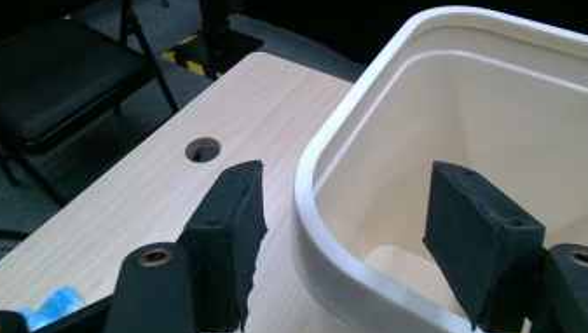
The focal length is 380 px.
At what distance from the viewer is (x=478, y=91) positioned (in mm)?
220

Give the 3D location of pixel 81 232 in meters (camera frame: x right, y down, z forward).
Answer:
(-0.251, 0.079, 0.458)

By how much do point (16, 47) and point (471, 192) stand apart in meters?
1.299

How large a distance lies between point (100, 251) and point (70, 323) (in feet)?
1.392

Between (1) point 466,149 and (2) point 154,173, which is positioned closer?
(1) point 466,149

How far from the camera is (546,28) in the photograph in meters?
0.184

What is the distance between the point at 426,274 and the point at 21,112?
0.957 meters

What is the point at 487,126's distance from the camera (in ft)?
0.755

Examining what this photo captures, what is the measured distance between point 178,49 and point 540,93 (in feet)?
5.918

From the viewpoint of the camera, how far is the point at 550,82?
0.196 m

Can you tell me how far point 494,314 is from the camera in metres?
0.074

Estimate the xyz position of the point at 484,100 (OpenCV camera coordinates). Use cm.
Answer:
(11.5, -4.0, 22.1)

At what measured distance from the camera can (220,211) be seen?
0.263 ft

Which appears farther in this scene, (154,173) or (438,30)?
(154,173)

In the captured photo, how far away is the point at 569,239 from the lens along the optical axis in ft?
0.807

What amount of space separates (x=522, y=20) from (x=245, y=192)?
182 mm

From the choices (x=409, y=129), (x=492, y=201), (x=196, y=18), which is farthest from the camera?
(x=196, y=18)

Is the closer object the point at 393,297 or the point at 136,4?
the point at 393,297

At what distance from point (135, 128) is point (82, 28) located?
0.430m

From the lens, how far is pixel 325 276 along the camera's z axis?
0.372ft

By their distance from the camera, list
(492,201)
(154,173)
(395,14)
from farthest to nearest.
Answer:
1. (395,14)
2. (154,173)
3. (492,201)

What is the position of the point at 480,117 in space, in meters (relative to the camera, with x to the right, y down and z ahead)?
(0.116, -0.030, 0.229)

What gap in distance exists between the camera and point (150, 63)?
108.2 cm
